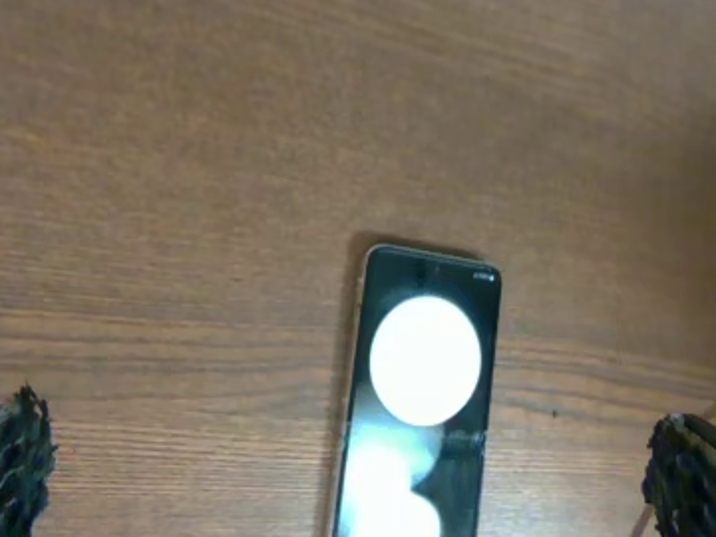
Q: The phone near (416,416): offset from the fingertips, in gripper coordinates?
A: 2.4 cm right; 13.0 cm down; 14.3 cm forward
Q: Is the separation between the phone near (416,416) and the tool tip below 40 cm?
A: Yes
